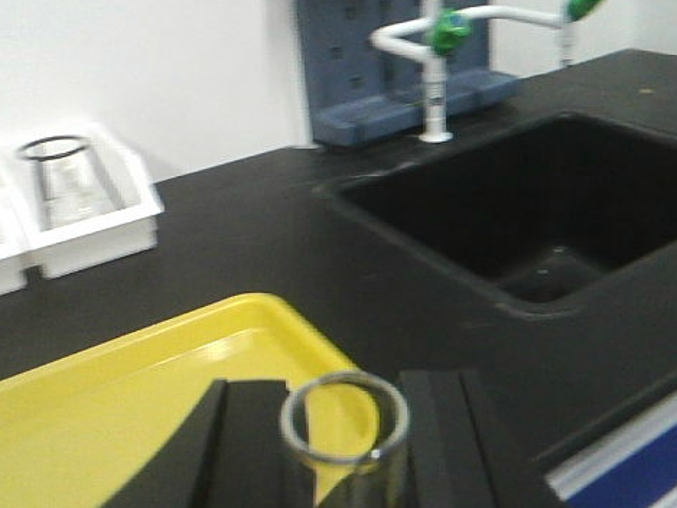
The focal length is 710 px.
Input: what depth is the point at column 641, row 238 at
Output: It's roughly 118.0 centimeters from the lens.
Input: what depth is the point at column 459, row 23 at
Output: It's roughly 86.6 centimeters from the lens.
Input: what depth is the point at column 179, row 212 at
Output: It's roughly 99.7 centimeters from the lens.
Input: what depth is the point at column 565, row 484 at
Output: It's roughly 61.5 centimeters from the lens.
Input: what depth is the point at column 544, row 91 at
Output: It's roughly 134.4 centimeters from the lens.
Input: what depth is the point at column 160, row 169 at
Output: It's roughly 110.2 centimeters from the lens.
